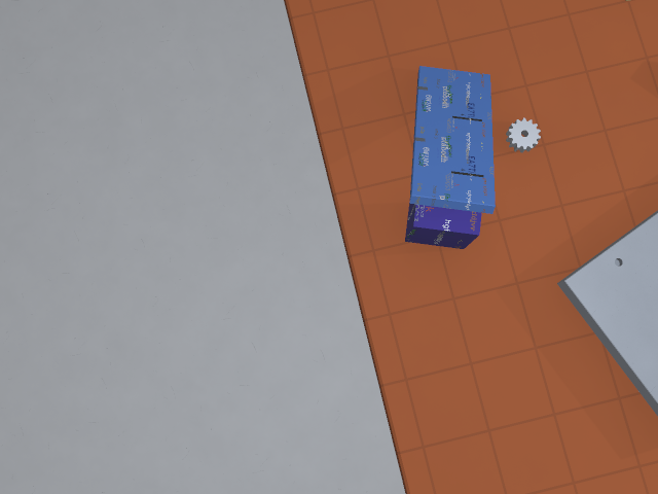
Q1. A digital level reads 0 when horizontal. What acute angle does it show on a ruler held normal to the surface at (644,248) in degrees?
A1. 90

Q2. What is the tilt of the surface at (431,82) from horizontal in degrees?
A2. 30

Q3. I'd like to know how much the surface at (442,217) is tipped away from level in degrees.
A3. 0

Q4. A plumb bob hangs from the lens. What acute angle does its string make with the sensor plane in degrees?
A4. 81

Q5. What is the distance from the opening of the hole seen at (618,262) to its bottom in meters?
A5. 0.006

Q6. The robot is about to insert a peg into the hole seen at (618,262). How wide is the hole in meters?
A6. 0.006

